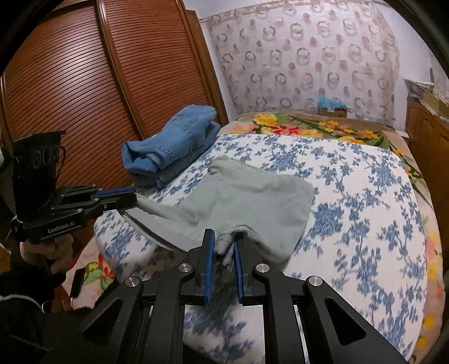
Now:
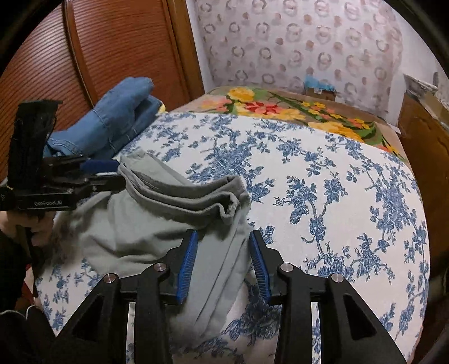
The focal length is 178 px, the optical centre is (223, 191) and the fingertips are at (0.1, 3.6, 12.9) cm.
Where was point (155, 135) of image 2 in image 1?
[224, 149]
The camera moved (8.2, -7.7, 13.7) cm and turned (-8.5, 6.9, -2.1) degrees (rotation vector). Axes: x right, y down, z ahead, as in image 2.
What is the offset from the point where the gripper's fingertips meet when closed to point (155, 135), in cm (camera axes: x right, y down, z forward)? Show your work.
Same point in image 1: (224, 149)
Lens distortion: too large to triangulate
Estimated depth ≈ 30.7 cm
Right of the camera ≈ -12.8 cm
Down from the camera ≈ -10.5 cm
Offset = (right, down, depth) - fingertips = (-12.8, -10.5, 30.7) - (0.1, 3.6, 12.9) = (-12.9, -14.1, 17.8) cm
Between the fingers? no
